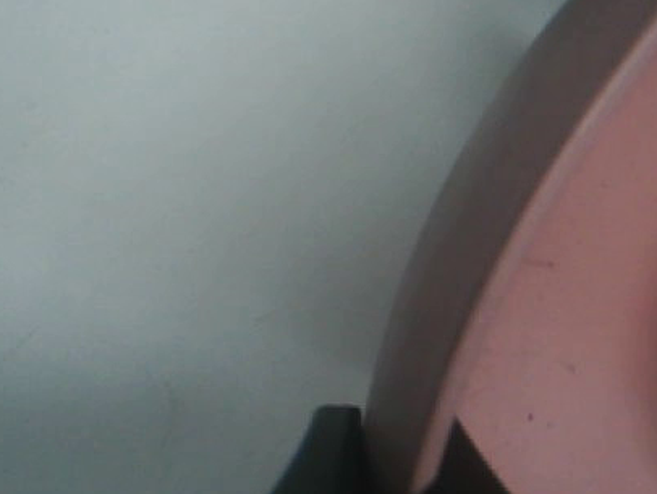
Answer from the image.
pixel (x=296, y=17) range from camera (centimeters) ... 23
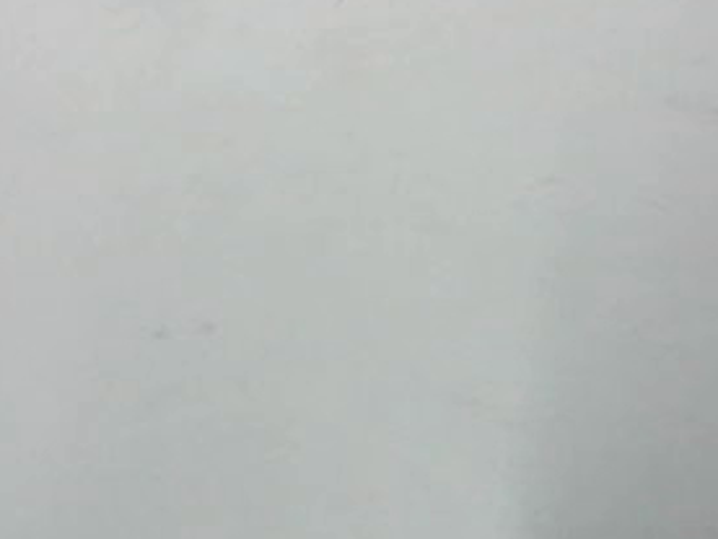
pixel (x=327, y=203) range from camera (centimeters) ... 25
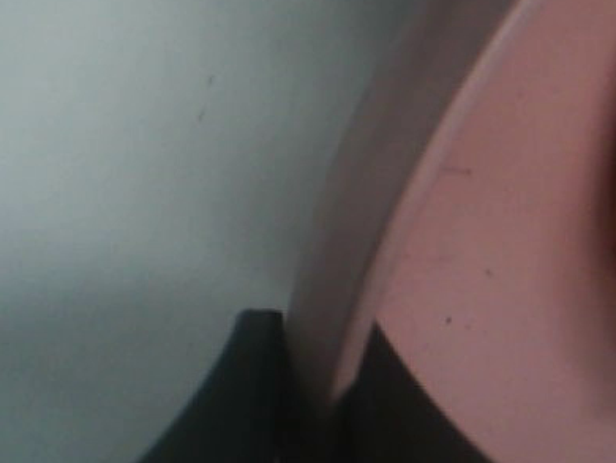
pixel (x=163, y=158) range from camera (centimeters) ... 22
